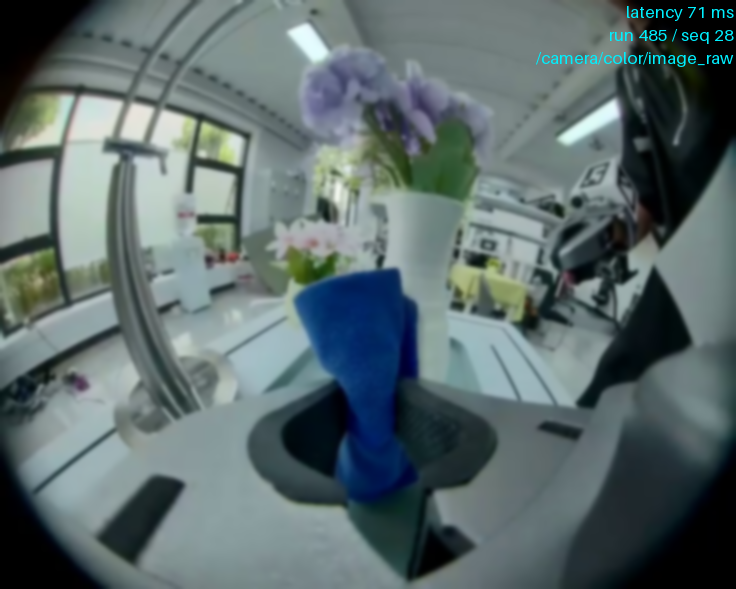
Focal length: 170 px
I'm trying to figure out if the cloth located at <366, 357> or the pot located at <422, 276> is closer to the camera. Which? The cloth is closer.
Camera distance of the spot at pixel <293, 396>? It's about 2.7 inches away.
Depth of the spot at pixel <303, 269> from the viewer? Estimated at 11.0 inches.
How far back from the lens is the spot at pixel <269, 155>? Approximately 87.7 inches.
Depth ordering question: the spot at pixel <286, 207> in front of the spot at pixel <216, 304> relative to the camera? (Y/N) N.
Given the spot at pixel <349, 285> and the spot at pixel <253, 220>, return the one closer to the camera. The spot at pixel <349, 285> is nearer.
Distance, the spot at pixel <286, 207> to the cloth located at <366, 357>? ~127.6 inches
